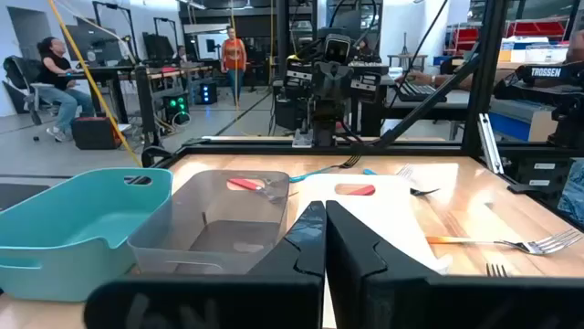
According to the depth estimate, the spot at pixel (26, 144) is 155.0 inches from the camera.
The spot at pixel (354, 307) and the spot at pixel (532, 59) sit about 121.9 inches from each other.
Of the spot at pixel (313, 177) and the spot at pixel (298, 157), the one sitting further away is the spot at pixel (298, 157).
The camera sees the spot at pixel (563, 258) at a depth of 14.3 inches.
